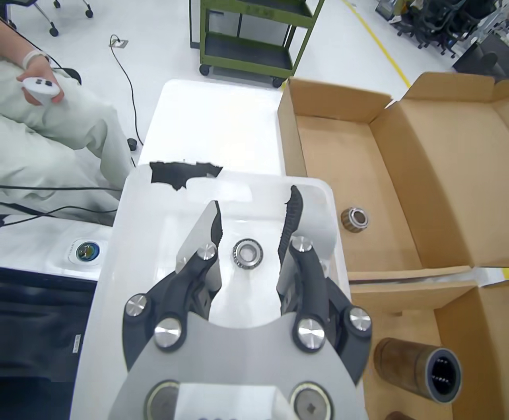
When the steel bearing at (247, 252) and the green cart at (250, 59) are compared by camera distance, the farther is the green cart.
Measured across, the steel bearing at (247, 252) comes to 3.9 cm.
